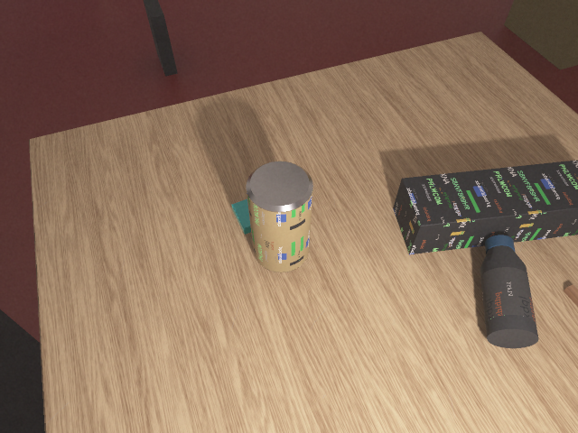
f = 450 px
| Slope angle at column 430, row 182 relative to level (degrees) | 0 |
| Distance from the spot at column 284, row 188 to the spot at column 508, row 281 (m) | 0.25 |
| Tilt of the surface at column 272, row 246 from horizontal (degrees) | 90 |
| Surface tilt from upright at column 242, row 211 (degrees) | 89 |
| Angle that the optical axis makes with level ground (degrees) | 53 |
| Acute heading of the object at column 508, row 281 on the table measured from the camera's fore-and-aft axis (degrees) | 10 |
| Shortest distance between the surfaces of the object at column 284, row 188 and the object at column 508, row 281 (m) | 0.19 |
